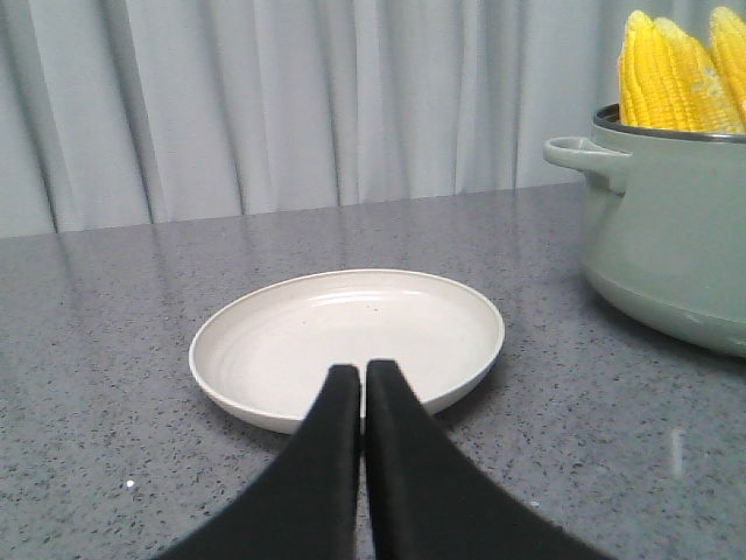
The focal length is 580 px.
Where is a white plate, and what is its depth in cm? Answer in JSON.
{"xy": [262, 355], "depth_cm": 38.5}
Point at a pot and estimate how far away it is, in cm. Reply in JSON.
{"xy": [664, 212], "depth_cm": 33.0}
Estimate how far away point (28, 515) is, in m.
0.277
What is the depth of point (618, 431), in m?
0.298
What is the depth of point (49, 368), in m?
0.415
